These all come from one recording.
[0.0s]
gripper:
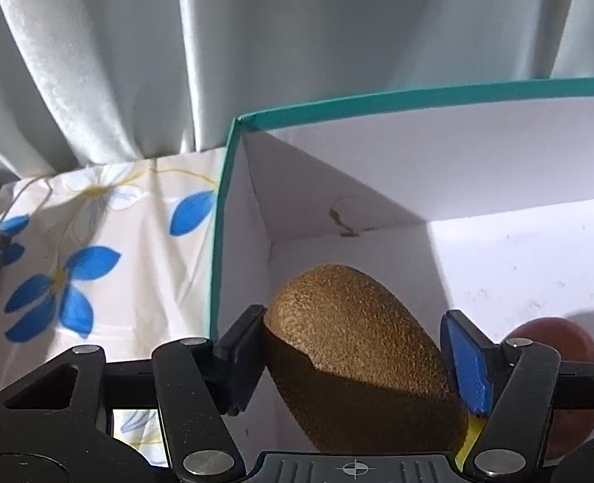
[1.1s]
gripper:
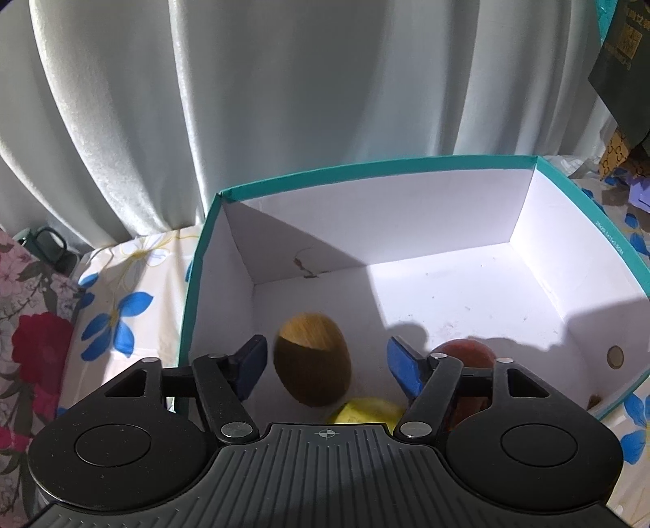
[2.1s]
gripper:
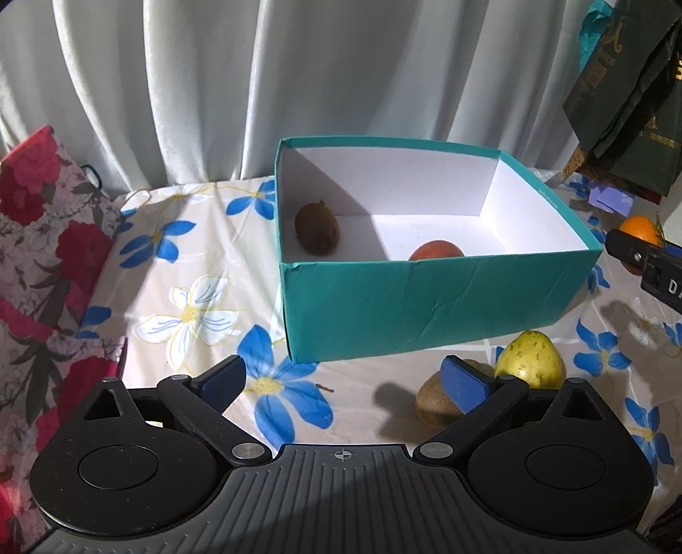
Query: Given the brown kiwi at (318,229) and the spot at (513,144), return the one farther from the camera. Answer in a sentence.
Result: The spot at (513,144) is more distant.
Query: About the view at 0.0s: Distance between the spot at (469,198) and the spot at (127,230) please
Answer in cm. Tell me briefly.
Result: Approximately 25.7 cm.
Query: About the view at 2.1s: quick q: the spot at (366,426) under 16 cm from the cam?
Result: No.
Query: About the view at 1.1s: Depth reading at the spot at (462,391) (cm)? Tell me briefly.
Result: Maybe 8.7 cm.
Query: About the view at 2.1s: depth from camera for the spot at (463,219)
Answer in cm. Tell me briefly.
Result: Roughly 41.8 cm.
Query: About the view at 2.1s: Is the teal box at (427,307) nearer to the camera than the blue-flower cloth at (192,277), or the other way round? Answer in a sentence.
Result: I'd say the teal box.
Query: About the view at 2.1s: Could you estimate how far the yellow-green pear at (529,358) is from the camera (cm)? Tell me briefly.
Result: Depth: 20.3 cm.
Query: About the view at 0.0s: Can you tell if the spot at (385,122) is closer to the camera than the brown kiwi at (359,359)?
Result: No.
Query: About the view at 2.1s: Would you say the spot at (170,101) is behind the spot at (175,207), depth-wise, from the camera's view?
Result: No.
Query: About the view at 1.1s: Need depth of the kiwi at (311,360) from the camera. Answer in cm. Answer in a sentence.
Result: The kiwi at (311,360) sits about 16.1 cm away.
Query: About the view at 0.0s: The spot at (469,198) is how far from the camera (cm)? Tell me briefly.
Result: 31.8 cm from the camera.
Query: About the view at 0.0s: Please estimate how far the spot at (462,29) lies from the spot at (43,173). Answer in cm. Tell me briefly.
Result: About 41.7 cm, straight-line.
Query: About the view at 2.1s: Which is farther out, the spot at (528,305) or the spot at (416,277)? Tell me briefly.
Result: Probably the spot at (528,305).
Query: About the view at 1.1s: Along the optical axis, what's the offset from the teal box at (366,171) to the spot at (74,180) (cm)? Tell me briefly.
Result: By about 6.6 cm.
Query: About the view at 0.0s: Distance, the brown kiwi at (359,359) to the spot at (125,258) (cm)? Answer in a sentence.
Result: They're about 28.0 cm apart.
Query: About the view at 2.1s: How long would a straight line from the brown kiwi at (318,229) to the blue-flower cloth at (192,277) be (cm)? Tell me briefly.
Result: approx 14.3 cm
